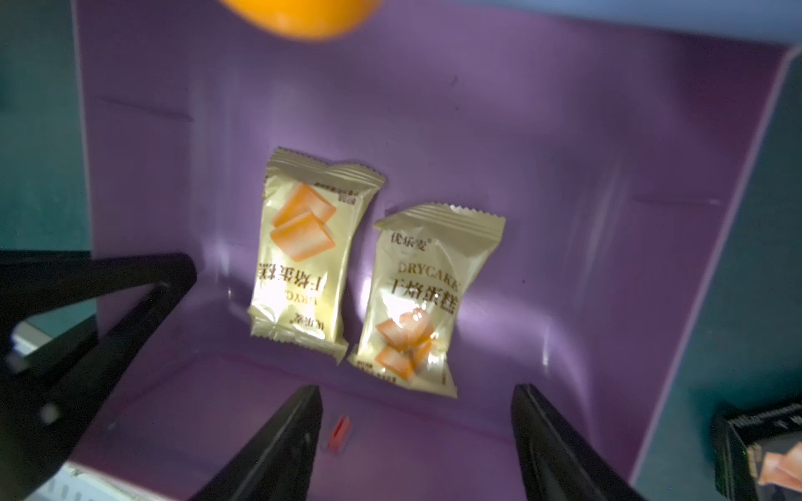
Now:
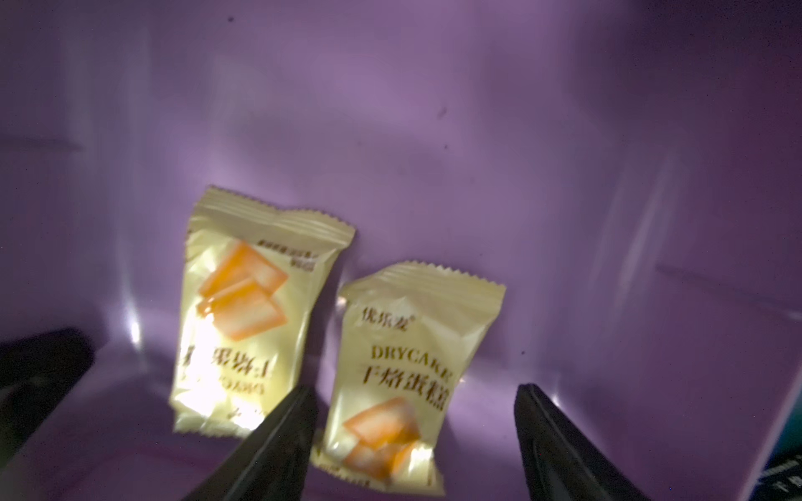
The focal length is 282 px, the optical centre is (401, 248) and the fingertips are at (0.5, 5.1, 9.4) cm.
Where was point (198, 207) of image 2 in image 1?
[270, 161]
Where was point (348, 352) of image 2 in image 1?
[380, 268]
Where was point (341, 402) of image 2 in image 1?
[374, 308]
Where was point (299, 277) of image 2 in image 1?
[344, 210]
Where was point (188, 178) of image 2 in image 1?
[264, 140]
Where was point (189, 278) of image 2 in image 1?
[266, 211]
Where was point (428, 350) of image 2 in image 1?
[441, 267]
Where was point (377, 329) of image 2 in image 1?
[402, 249]
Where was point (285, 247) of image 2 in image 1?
[334, 187]
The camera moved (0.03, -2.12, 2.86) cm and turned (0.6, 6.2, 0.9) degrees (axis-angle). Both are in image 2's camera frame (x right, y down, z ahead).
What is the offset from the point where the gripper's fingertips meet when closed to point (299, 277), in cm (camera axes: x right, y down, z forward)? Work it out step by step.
In image 1: (344, 210)
Lens distortion: small, but non-square pixels can throw off triangulation
Depth by eye ~ 9.9 cm
Right of the camera = (x - centre x) * depth / focal length = (299 - 401) * 9.9 / 282 = -3.6 cm
Down from the camera = (y - centre y) * depth / focal length = (277 - 248) * 9.9 / 282 = 1.0 cm
From the fingertips = (right, down, depth) - fingertips = (-3.6, 1.0, 9.9) - (0.5, 5.1, 9.4) = (-4.1, -4.1, 0.5) cm
If I closed now, would that point be between the fingertips? no
